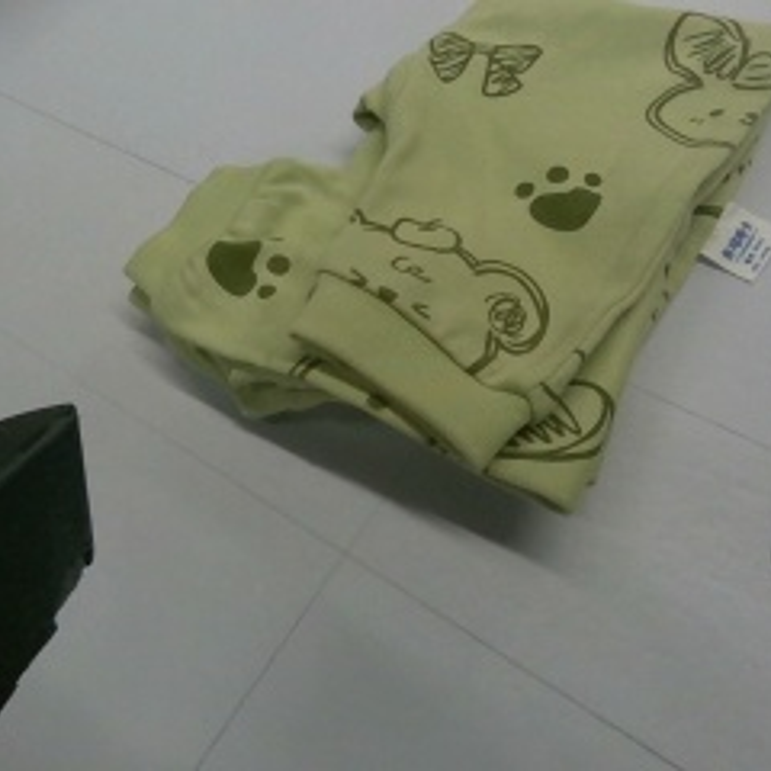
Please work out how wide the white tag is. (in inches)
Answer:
0.8
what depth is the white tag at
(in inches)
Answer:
9.5
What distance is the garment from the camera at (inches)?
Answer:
8.6
